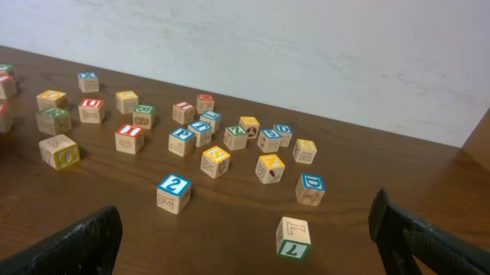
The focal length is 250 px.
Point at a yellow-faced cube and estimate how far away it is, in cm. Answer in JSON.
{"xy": [215, 161], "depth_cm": 34.3}
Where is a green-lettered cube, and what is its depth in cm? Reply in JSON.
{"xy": [143, 114], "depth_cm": 41.3}
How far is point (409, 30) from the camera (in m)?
0.52
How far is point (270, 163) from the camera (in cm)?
36.4
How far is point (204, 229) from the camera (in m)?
0.28
